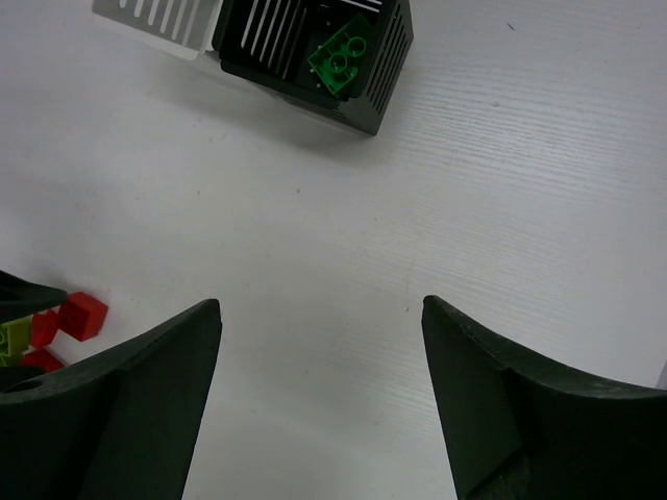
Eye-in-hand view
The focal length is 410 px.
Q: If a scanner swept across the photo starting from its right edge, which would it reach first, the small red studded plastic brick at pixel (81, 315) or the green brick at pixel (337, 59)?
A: The green brick
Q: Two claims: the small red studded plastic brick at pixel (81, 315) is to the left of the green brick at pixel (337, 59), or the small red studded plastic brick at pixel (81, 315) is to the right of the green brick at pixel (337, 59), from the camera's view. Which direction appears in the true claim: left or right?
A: Left
